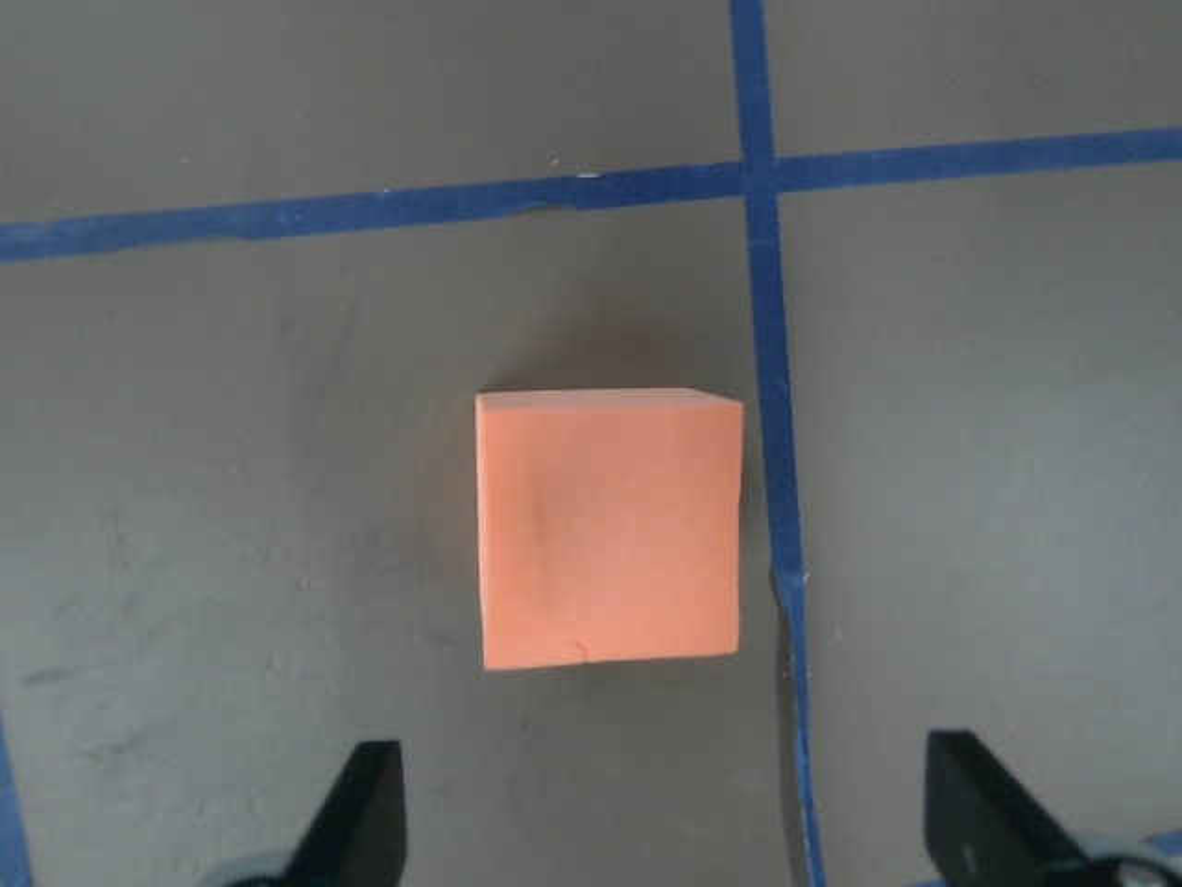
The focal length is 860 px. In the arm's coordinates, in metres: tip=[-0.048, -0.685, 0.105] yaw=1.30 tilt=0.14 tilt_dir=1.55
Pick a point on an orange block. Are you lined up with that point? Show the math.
Orange block: at (610, 488)
Spot straight below the gripper: (591, 615)
Error right in the picture ≈ -0.002 m
Error up in the picture ≈ 0.046 m
Picture right, in the arm's axes = (cos(yaw), sin(yaw)) = (cos(1.30), sin(1.30)) = (0.267, 0.964)
Picture up, in the arm's axes = (-sin(yaw), cos(yaw)) = (-0.964, 0.267)
Move = error right × picture right + error up × picture up = -0.002 × (0.267, 0.964) + 0.046 × (-0.964, 0.267) = (-0.045, 0.010) m
Target = tip + move = (-0.048, -0.685) + (-0.045, 0.010) = (-0.093, -0.675) m
Distance to move = √((-0.045)² + 0.010²) = 0.046 m
Lined up (within 0.02 m)? 0.046 ≥ 0.02, so no
